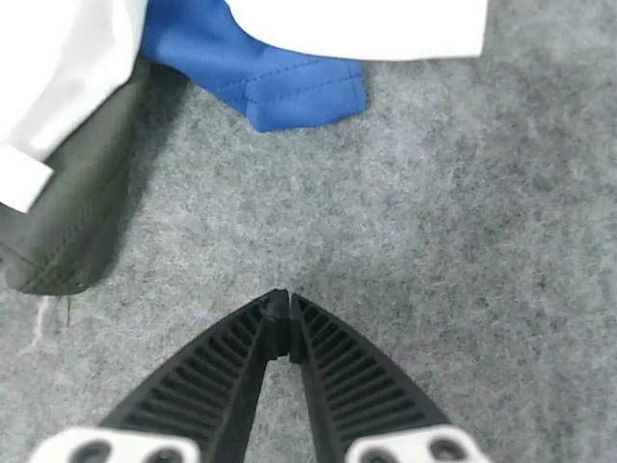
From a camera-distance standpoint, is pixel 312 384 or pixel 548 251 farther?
pixel 548 251

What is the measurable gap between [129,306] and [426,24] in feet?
0.407

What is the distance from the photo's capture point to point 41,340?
0.136 meters

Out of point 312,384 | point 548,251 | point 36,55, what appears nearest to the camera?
point 312,384

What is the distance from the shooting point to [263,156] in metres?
0.142

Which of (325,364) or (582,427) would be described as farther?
(582,427)

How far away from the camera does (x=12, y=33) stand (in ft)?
0.385

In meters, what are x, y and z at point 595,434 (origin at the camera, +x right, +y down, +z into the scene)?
(0.085, 0.062, 0.133)

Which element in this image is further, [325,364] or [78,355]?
[78,355]

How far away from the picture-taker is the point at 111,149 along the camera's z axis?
0.130m

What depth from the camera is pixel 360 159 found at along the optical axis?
142mm

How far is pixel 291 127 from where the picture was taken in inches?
5.56

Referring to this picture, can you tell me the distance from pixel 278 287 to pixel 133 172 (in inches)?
2.36

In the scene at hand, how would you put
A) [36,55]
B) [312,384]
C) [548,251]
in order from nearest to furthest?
[312,384] → [36,55] → [548,251]

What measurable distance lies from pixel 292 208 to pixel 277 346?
4.4 cm

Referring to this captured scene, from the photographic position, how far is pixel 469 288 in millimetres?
138

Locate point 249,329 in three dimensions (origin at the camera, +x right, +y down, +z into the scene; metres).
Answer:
(-0.018, 0.026, 0.114)

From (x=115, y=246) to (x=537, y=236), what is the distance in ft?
0.441

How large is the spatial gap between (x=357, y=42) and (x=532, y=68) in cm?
6.1

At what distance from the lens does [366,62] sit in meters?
0.145

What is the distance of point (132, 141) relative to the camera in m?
0.141

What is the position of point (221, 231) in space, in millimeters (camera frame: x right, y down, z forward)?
(-31, 0, 139)

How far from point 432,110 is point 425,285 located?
57 millimetres
